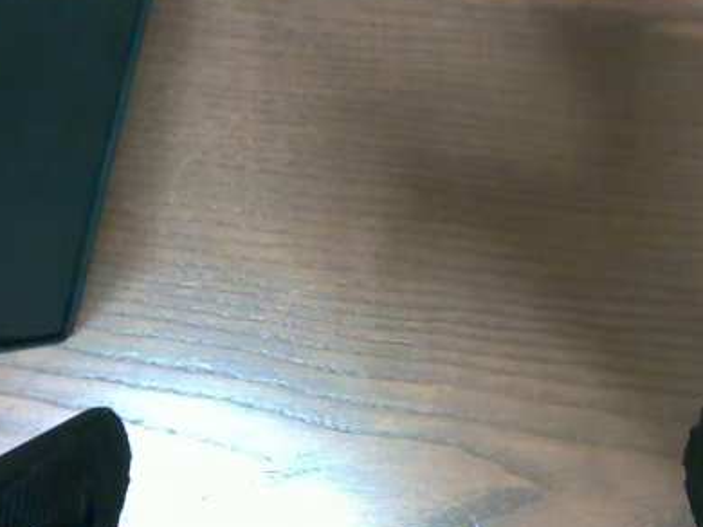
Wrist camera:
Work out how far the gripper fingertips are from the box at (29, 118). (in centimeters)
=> approx. 14.9 cm
